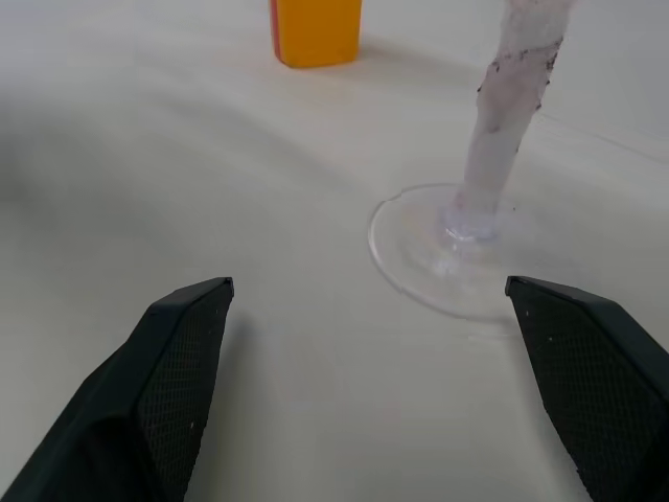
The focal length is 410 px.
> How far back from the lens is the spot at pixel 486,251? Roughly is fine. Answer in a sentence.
From the lens, the spot at pixel 486,251 is about 14 cm away.
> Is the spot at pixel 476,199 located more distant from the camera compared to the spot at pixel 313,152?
no
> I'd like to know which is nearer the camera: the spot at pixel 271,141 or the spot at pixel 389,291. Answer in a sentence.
When the spot at pixel 271,141 and the spot at pixel 389,291 are compared by distance to the camera, the closer is the spot at pixel 389,291.
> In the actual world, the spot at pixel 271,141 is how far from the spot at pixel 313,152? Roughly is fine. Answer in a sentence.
The vector from the spot at pixel 271,141 to the spot at pixel 313,152 has a length of 2 cm.
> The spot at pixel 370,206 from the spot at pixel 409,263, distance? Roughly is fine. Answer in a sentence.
Taking depth into account, the spot at pixel 370,206 and the spot at pixel 409,263 are 3 cm apart.
